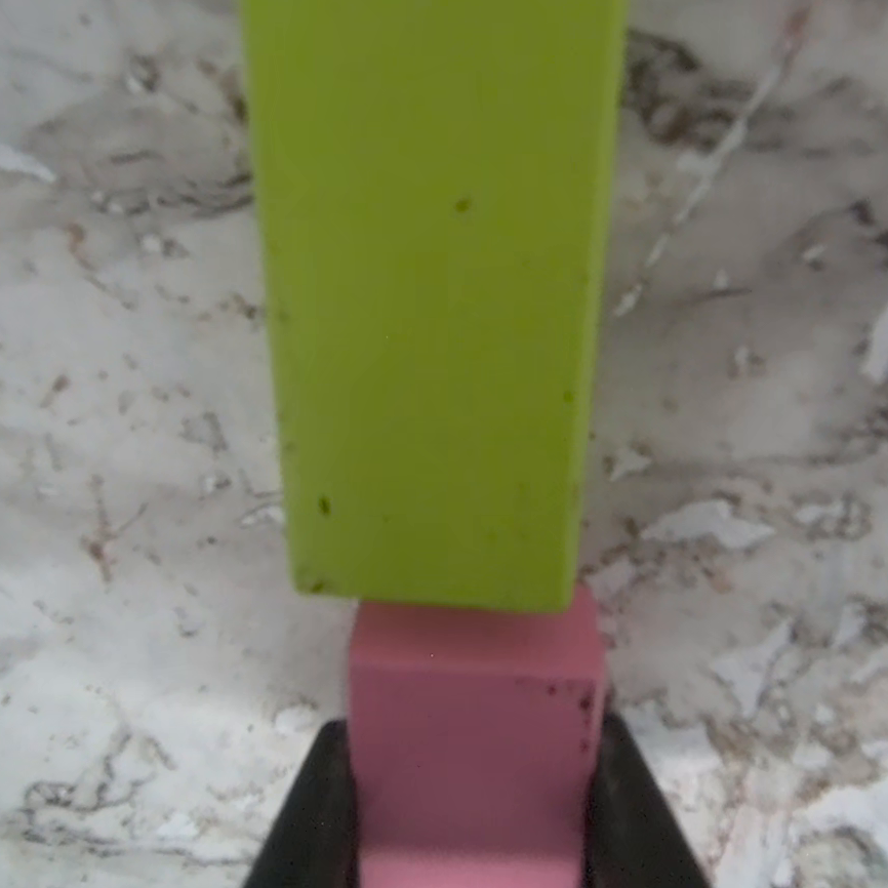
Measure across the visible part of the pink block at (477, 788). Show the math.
Actual size ~ 2.8 cm
Edges: (354, 788), (590, 788)
Apparent size = 590 - 354 = 236 px
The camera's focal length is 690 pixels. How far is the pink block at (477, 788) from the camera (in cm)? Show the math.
Depth = focal length * actual size / apparent size = 690 * 2.8 / 236 = 8.2 cm
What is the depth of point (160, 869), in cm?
11.9
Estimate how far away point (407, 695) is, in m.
0.08
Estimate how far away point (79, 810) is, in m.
0.12
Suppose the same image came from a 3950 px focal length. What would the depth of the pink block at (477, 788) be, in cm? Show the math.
Depth = focal length * actual size / apparent size = 3950 * 2.8 / 236 = 46.9 cm
